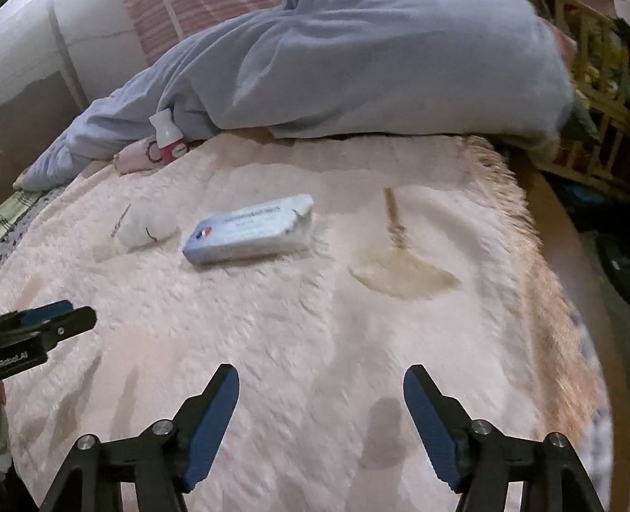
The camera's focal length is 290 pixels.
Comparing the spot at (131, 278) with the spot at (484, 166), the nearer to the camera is the spot at (484, 166).
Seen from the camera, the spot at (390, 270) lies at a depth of 7 inches.
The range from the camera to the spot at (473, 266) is 7 inches.
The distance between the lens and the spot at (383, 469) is 4 inches.
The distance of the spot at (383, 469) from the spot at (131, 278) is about 11 inches.
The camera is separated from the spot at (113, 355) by 8 inches.
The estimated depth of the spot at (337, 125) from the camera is 11 inches.
